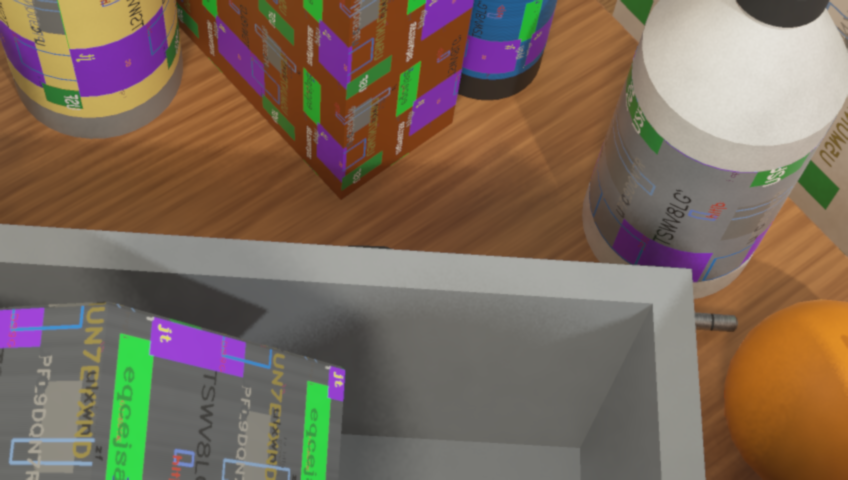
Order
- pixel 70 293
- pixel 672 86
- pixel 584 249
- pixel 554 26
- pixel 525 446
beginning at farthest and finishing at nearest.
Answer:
pixel 554 26
pixel 584 249
pixel 525 446
pixel 672 86
pixel 70 293

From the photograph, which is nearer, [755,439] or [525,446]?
[755,439]

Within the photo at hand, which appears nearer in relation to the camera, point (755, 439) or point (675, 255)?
point (755, 439)

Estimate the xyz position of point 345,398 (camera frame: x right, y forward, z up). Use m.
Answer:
(-0.026, 0.463, -0.052)

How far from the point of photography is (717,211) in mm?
471

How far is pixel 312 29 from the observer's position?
1.533 feet

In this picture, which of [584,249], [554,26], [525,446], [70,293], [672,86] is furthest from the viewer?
[554,26]

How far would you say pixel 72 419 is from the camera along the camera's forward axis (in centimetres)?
27.4

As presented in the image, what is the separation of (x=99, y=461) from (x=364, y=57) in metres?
0.224

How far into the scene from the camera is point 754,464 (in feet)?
1.550

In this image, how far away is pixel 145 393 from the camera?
0.285 meters

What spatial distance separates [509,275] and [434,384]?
0.228ft

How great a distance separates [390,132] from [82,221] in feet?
0.394

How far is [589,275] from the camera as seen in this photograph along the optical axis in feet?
1.300

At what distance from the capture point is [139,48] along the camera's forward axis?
508 millimetres

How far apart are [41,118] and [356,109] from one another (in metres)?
0.135

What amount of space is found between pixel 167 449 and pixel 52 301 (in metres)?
0.130

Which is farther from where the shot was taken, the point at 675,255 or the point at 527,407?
the point at 675,255

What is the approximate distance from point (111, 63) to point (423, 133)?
4.78 inches

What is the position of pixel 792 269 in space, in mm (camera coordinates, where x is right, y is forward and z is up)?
(142, 541, -11)

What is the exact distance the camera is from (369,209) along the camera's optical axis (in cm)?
53.9

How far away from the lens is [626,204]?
49.4 cm

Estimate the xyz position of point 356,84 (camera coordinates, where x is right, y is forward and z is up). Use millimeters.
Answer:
(-23, 476, 53)
